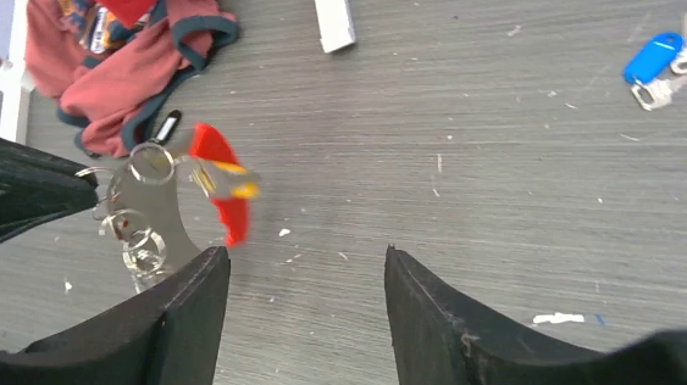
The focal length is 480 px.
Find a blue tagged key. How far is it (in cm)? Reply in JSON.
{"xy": [666, 44], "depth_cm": 35.8}
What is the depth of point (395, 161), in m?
0.424
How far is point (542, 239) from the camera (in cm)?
35.4
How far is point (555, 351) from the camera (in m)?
0.069
